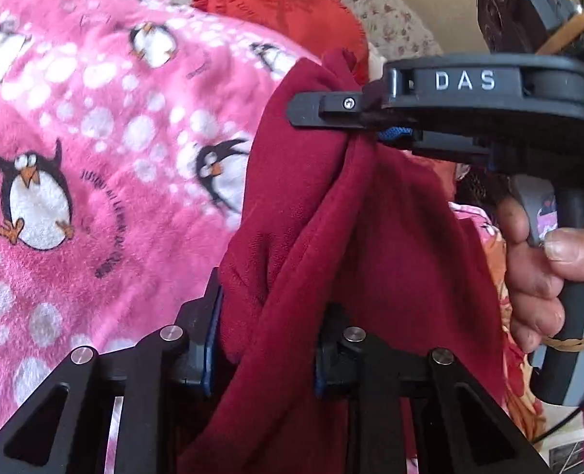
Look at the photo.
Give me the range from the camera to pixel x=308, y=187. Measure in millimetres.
118 mm

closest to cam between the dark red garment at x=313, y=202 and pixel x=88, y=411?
pixel x=88, y=411

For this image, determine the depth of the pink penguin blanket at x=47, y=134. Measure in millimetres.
100 mm

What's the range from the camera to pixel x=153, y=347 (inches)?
2.8 in

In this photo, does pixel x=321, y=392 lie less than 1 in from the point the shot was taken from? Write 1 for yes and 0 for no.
0

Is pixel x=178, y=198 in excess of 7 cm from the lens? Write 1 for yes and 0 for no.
1

